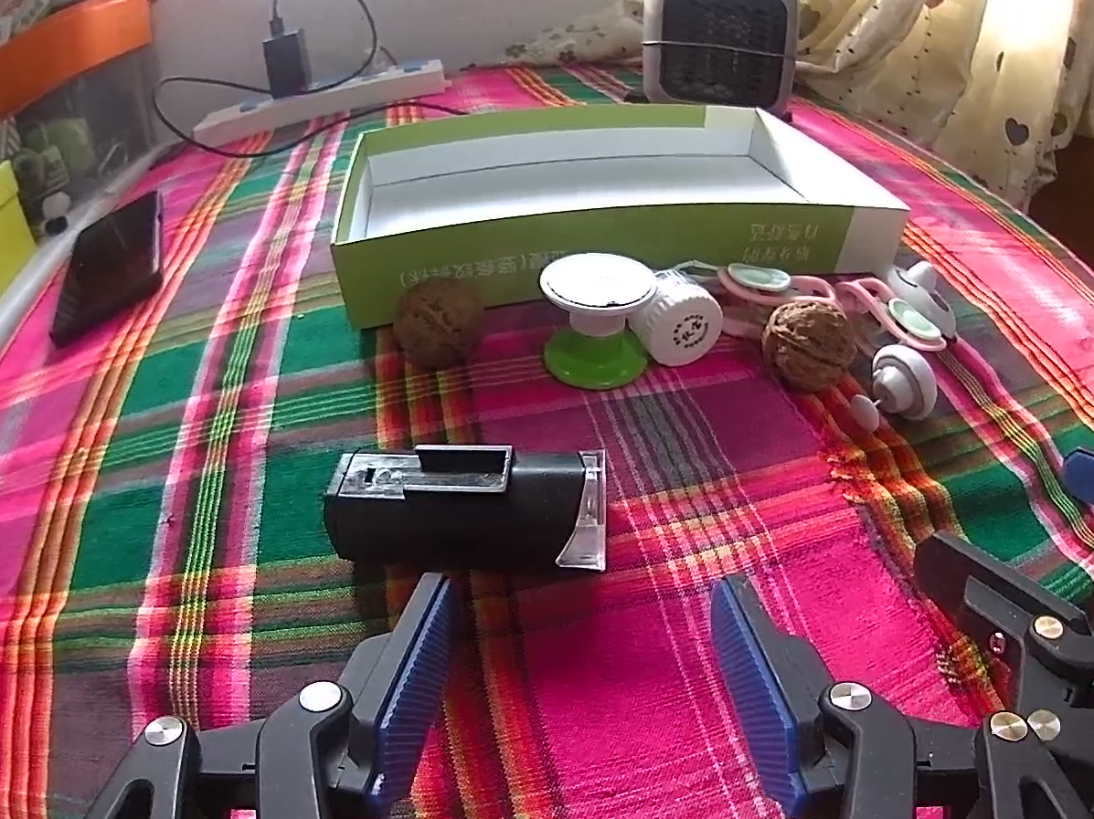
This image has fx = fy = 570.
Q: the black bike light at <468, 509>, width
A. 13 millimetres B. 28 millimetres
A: B.
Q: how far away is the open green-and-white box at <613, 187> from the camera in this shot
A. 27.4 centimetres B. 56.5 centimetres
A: A.
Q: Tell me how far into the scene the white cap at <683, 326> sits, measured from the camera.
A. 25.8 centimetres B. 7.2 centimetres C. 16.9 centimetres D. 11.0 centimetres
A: C.
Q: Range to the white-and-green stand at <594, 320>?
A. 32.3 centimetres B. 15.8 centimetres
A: B.
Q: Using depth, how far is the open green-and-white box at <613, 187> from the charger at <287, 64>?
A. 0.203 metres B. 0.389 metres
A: B.
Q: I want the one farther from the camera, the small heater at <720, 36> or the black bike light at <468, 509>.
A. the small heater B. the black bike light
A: A.
